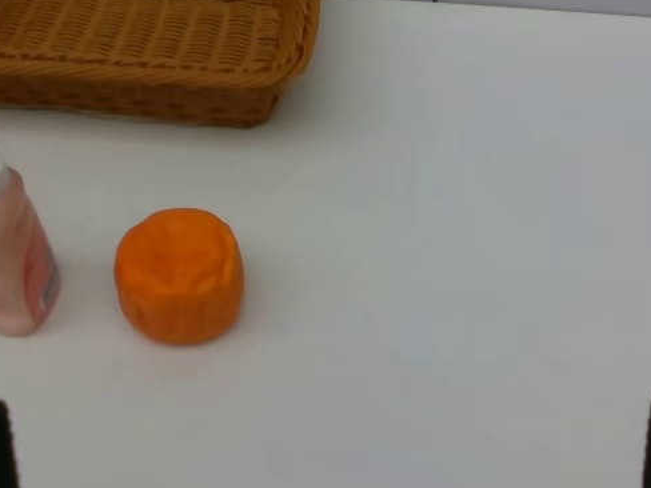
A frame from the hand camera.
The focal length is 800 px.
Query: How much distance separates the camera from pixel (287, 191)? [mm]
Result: About 505 mm.
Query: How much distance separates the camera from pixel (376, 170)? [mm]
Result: About 521 mm.
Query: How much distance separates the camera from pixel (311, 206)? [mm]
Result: About 498 mm.
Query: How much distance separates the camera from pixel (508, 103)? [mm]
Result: About 567 mm.
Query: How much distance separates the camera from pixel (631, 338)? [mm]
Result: About 439 mm.
